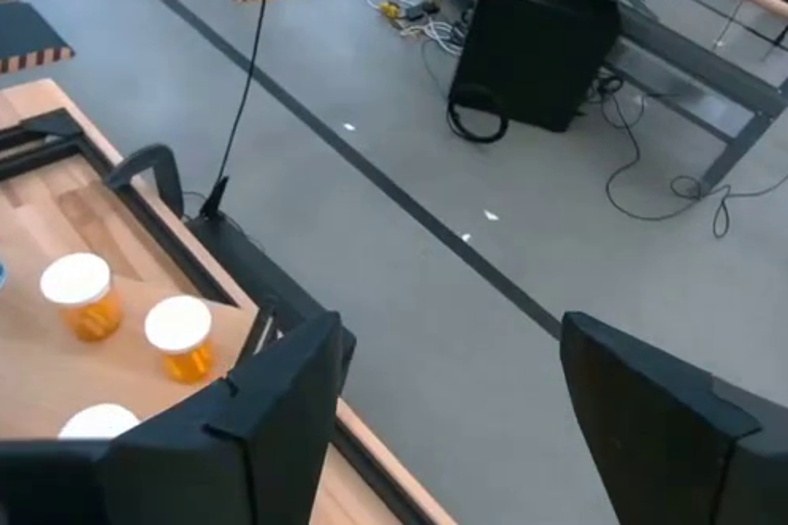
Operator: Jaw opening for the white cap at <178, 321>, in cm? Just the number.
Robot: 4.4
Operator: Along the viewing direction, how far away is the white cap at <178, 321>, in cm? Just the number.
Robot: 37.6
